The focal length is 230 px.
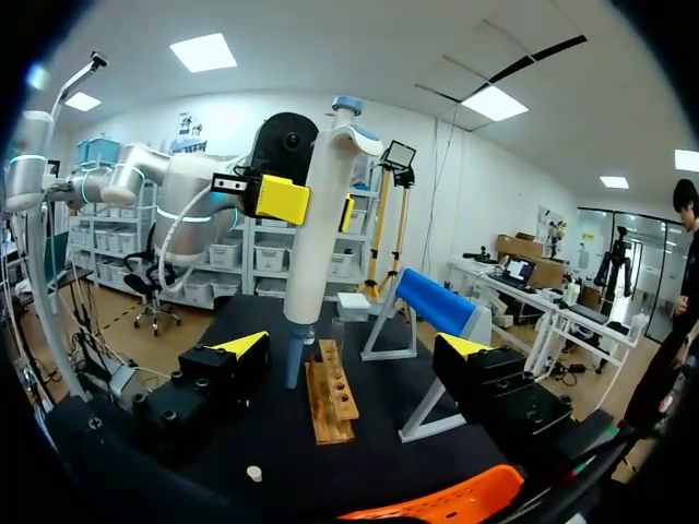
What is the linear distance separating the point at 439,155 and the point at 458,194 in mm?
590

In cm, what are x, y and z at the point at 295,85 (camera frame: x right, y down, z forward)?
(-68.8, -199.3, 210.5)

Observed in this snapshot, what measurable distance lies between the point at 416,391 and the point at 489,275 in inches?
75.57

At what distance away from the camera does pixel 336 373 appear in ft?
1.28

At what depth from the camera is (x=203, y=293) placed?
6.249ft

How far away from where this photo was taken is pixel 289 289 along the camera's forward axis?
0.14m

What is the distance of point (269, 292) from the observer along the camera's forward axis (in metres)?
2.13

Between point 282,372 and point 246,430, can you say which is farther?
point 282,372

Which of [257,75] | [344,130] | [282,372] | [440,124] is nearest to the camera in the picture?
[344,130]

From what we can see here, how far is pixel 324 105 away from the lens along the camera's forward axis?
231.5cm

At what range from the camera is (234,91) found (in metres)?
2.05

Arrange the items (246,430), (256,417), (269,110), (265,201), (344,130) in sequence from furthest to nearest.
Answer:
1. (269,110)
2. (256,417)
3. (246,430)
4. (265,201)
5. (344,130)

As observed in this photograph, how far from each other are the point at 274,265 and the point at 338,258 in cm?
59.6

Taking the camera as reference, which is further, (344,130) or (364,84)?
(364,84)

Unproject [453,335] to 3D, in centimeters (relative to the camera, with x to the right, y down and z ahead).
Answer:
(15.6, 12.6, 32.2)

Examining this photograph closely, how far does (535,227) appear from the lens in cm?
325.7

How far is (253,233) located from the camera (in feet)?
6.42

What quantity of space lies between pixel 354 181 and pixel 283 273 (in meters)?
1.29

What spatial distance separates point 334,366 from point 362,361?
7.27 inches

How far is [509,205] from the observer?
3.06 m

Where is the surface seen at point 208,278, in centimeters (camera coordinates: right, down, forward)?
(-152.9, 24.7, 206.0)

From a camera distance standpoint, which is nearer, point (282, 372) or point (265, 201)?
point (265, 201)

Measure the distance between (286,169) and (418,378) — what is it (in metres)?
0.55
